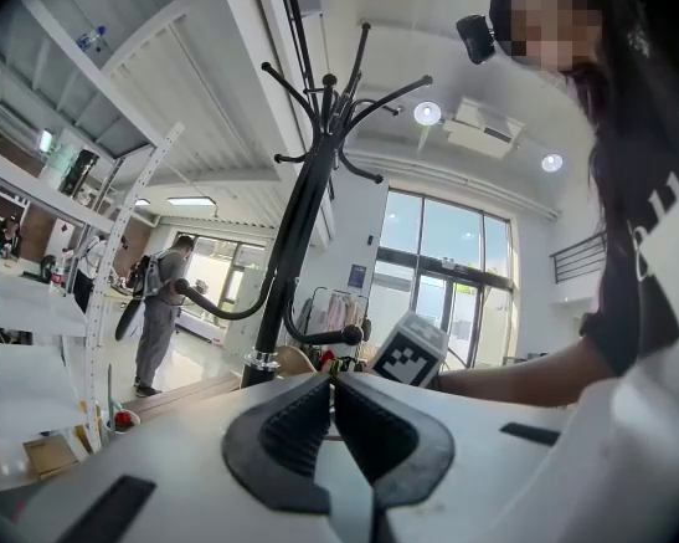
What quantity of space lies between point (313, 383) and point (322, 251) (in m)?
3.782

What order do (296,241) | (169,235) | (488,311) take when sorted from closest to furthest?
1. (296,241)
2. (488,311)
3. (169,235)

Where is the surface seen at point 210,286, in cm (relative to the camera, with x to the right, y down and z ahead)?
(-314.0, 34.9, 398.4)

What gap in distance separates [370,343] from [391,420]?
12.144ft

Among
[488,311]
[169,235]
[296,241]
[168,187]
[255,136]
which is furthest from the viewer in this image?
[169,235]

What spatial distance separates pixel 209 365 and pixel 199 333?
155.3 cm

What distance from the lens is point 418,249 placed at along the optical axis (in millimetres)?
3966

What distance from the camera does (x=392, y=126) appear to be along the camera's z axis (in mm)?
3691

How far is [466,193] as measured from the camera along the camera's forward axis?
13.279 feet

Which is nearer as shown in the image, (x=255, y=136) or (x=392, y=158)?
(x=255, y=136)

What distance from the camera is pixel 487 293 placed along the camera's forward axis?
3726 mm

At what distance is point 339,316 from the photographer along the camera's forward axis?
3.202 m

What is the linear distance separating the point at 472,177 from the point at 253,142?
4.612m

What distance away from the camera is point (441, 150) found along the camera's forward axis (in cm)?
391.0

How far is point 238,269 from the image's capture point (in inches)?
162.43

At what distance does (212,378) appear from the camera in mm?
1951

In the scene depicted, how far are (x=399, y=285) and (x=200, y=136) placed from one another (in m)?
4.056

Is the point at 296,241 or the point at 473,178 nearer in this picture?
the point at 296,241

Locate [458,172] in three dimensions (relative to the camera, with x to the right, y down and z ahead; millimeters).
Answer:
(2807, -2342, 3739)

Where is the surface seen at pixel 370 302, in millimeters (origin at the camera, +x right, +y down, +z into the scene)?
(622, 619, 3684)

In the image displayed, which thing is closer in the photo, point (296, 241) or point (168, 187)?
point (296, 241)

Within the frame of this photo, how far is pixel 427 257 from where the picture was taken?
3918 mm

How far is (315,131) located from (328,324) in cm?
311.6
